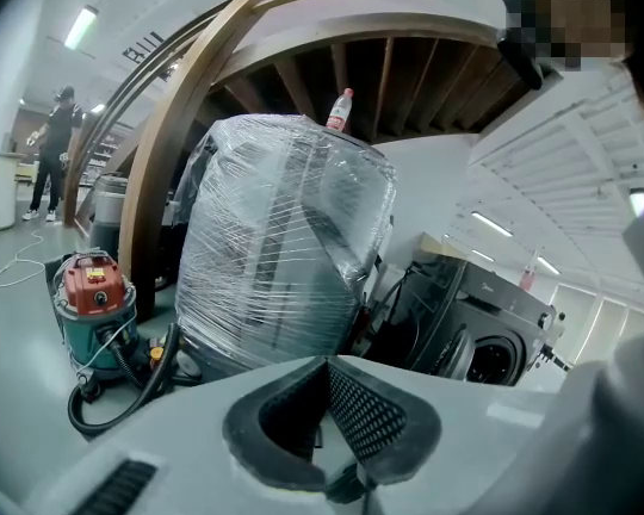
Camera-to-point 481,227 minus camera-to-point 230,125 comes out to eleven feet.
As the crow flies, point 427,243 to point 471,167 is six feet.
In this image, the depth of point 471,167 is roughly seven feet.
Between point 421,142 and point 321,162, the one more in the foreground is point 321,162.
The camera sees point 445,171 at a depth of five feet.
